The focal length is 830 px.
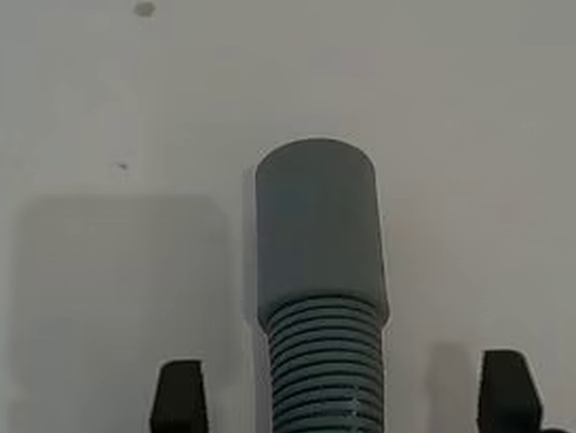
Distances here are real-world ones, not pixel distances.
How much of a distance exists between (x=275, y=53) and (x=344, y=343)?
86mm

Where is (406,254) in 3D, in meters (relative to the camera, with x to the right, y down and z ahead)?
(0.026, 0.008, 0.181)

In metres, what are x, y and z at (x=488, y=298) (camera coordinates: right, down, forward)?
(0.043, 0.018, 0.176)

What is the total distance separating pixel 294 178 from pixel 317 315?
3.0cm

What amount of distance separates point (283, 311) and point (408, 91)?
0.076m

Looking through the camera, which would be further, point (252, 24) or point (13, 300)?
point (252, 24)

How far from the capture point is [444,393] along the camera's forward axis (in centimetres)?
16.5

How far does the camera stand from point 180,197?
7.40 inches

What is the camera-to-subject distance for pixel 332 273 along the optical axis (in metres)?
0.152

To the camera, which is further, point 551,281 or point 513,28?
point 513,28

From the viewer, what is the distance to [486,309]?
0.175 m

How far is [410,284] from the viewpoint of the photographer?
0.178 m

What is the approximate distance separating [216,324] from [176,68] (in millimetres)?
69

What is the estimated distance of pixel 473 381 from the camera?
166mm

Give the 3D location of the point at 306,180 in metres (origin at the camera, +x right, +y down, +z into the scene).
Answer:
(0.004, -0.007, 0.164)

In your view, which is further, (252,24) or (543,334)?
(252,24)

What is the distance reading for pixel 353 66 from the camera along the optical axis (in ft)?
0.683

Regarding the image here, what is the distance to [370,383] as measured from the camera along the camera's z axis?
151 millimetres

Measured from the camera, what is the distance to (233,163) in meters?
0.193

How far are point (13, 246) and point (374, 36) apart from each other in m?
0.101

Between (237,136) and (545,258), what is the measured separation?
0.248 ft
